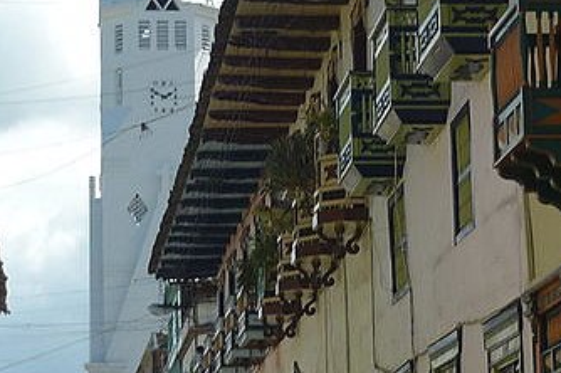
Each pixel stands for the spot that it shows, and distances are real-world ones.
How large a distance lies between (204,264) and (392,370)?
21734 millimetres

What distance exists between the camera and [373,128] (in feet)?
71.7

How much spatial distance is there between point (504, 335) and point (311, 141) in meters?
9.28

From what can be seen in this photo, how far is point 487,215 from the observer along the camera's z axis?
18.4 meters

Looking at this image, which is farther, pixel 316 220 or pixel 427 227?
pixel 316 220

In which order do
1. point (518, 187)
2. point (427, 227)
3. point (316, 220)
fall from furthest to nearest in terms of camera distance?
point (316, 220) → point (427, 227) → point (518, 187)

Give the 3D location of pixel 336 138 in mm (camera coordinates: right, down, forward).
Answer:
(646, -550, 25738)

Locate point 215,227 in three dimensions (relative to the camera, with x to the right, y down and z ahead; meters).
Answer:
(-1.16, 0.74, 40.17)

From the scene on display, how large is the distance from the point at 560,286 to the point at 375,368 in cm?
877

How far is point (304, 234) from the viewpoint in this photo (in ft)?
89.2

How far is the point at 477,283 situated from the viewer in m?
19.0

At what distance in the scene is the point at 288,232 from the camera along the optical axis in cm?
2864

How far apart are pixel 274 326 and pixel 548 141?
1868 centimetres

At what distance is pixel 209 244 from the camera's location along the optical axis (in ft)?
139

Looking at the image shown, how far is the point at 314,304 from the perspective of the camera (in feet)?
98.0

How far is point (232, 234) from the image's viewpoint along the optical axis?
4088 cm

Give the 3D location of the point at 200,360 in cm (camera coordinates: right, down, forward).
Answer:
(-167, 363, 4687)

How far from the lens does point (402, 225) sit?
23.1 metres

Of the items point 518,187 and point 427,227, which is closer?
point 518,187

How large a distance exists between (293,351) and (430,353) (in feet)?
37.4

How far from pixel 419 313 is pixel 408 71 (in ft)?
9.77

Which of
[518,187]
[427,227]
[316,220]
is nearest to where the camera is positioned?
[518,187]
